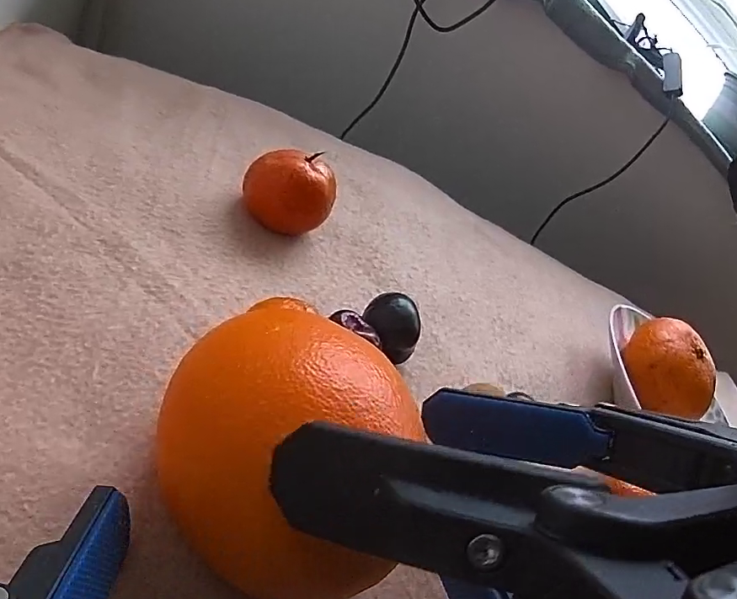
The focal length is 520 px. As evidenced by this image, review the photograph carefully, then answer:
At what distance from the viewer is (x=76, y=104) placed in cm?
21.7

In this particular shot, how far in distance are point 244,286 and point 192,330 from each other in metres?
0.035

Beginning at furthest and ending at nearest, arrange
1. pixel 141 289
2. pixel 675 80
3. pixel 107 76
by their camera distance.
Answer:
1. pixel 675 80
2. pixel 107 76
3. pixel 141 289

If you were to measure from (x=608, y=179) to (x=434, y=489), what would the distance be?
0.543 m

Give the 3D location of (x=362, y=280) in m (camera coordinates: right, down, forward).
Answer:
(-0.003, -0.009, 0.238)

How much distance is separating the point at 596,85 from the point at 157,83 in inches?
15.82

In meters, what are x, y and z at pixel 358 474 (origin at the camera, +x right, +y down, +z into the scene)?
(-0.001, 0.026, 0.075)

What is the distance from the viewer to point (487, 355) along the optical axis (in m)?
0.251

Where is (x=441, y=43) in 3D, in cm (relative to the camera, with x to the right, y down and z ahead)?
(7.2, -22.5, 41.6)

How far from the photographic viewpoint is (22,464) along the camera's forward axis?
4.02 inches

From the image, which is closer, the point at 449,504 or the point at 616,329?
the point at 449,504

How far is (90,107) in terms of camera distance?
0.220 meters

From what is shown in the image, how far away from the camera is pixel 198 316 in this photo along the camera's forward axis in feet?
0.553

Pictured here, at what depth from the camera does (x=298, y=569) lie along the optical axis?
3.49 inches

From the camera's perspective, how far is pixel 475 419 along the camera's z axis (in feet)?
0.514

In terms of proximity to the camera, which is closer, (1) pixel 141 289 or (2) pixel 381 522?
(2) pixel 381 522

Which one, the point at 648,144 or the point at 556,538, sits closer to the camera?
the point at 556,538

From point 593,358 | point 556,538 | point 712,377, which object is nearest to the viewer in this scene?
point 556,538

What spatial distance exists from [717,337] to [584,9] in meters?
0.585

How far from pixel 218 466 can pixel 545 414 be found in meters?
0.099

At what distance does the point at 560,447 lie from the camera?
0.143 m

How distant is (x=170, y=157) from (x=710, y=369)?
1.092 feet

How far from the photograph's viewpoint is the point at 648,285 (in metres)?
0.628
